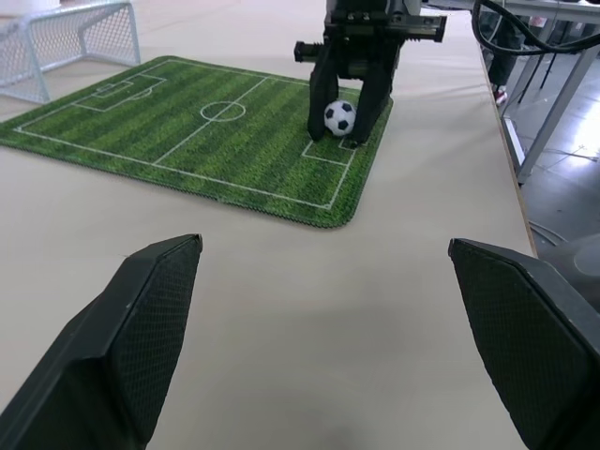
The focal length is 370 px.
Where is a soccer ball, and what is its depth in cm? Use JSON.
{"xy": [340, 112], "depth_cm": 22.3}
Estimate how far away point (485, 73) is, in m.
0.383
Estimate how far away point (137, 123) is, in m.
0.248
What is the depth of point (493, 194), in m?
0.204
